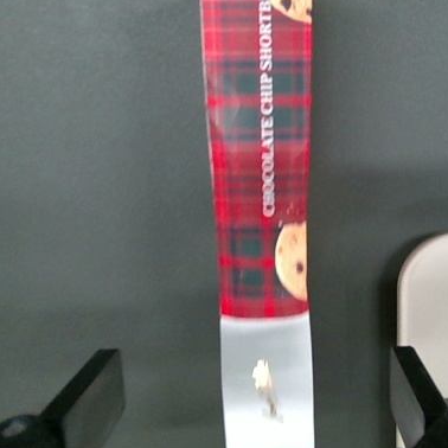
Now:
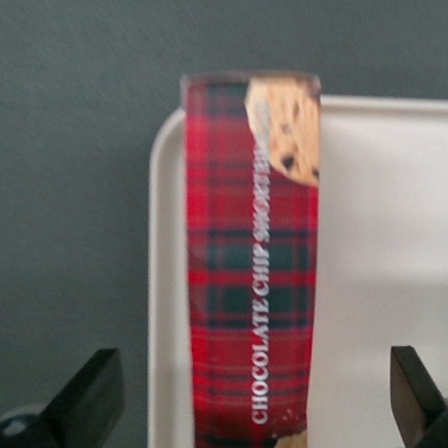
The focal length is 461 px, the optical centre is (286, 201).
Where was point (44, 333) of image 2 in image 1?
[326, 404]
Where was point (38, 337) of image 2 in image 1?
[322, 407]
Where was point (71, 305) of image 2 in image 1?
[344, 385]
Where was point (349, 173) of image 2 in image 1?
out of view
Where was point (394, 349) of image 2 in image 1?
on the gripper
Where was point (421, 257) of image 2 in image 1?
out of view
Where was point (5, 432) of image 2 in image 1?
on the gripper
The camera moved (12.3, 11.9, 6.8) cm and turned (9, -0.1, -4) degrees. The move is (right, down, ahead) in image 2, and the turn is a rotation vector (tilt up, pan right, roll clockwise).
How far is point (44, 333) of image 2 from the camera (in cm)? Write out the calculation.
Match in image 1: (326, 404)
Lens distortion: small
Corrected for the turn = (326, 404) rotated by (-9, 0.1, 4) degrees = (312, 500)
Shift in x = 312 - 44 = 268 px
Pixels from centre = 312 - 286 = 26 px
Depth = (focal length * move right - pixels from centre * move ahead) / shift = (461 * 12.3 - 26 * 6.8) / 268 = (5670.3 - 176.8) / 268 = 5493.5 / 268 = 20.5 cm
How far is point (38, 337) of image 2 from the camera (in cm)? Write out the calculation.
Match in image 1: (322, 407)
Lens distortion: small
Corrected for the turn = (322, 407) rotated by (-9, 0.1, 4) degrees = (308, 504)
Shift in x = 308 - 38 = 270 px
Pixels from centre = 308 - 286 = 22 px
Depth = (focal length * move right - pixels from centre * move ahead) / shift = (461 * 12.3 - 22 * 6.8) / 270 = (5670.3 - 149.6) / 270 = 5520.7 / 270 = 20.4 cm
